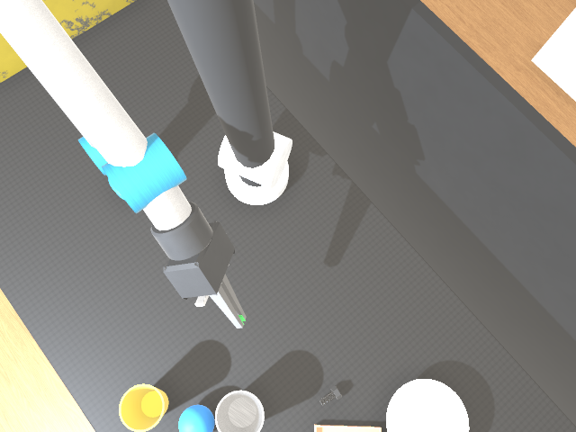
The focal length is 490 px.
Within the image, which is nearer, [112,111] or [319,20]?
[112,111]

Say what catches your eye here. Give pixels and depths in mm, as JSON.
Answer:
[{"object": "ball", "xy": [196, 419], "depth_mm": 763}, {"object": "cup", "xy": [142, 407], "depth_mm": 813}]

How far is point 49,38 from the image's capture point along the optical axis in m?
0.488

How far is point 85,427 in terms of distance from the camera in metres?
1.509

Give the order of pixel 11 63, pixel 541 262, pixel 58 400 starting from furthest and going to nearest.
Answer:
1. pixel 58 400
2. pixel 11 63
3. pixel 541 262

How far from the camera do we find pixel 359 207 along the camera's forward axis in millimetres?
931

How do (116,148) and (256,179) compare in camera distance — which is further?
(256,179)

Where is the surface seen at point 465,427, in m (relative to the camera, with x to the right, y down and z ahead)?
(0.285, 0.340, 0.792)

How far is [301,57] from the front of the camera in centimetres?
113.7

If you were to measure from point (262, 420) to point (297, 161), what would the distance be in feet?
1.534

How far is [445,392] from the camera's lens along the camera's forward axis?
81.5cm

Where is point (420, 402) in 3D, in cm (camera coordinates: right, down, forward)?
(22.3, 31.3, 82.9)

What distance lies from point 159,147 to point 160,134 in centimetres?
41.7

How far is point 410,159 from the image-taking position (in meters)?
1.027

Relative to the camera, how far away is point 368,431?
81.4cm

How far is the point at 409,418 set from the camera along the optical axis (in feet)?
2.695

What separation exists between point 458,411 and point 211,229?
0.511m

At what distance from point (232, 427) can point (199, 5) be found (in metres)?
0.656
